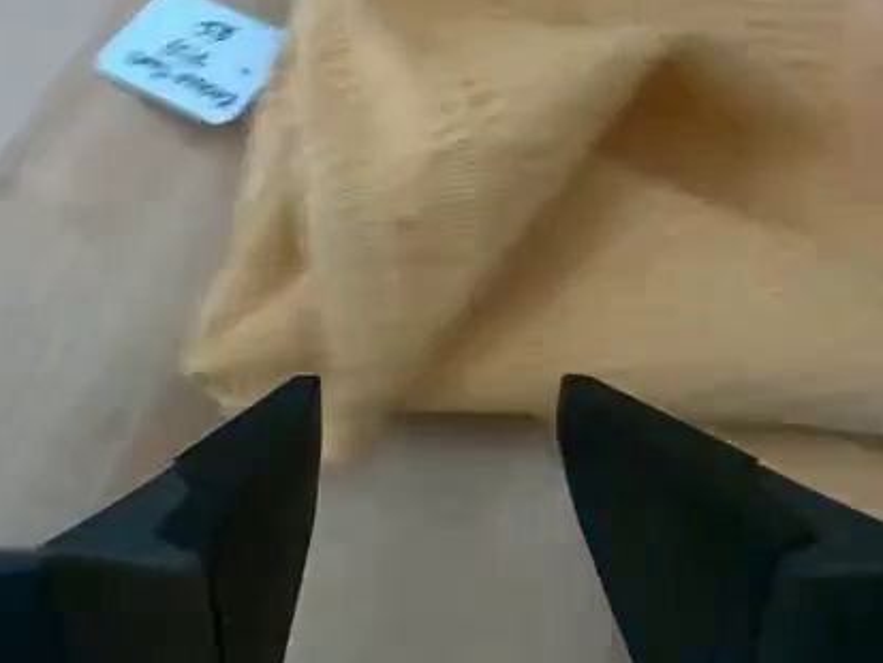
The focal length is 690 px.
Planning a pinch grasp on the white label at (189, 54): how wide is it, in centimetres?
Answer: The estimated width of the white label at (189, 54) is 4.3 cm.
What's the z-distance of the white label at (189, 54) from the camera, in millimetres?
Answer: Looking through the camera, the white label at (189, 54) is about 190 mm away.
